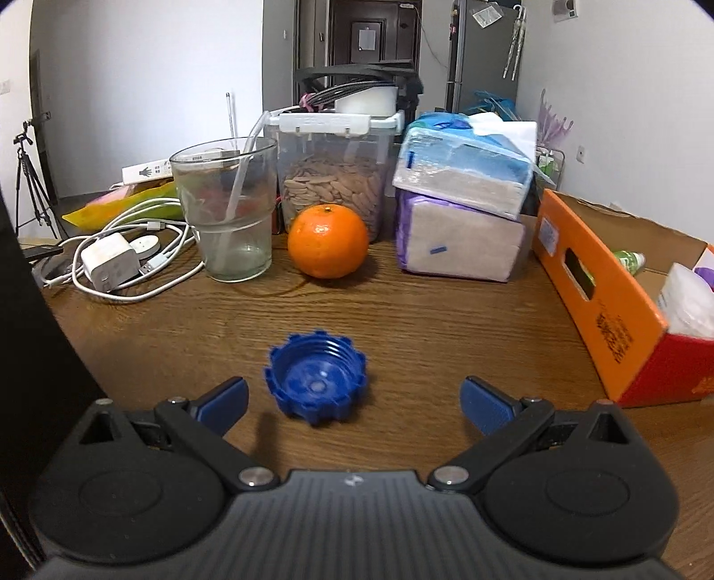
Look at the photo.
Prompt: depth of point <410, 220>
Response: 25.3 centimeters or so.

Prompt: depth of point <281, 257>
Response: 29.8 centimeters or so.

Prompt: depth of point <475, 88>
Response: 224.7 centimeters or so.

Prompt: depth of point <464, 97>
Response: 228.7 centimeters or so.

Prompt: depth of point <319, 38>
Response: 311.2 centimeters or so.

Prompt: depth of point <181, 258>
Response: 29.4 centimeters or so.

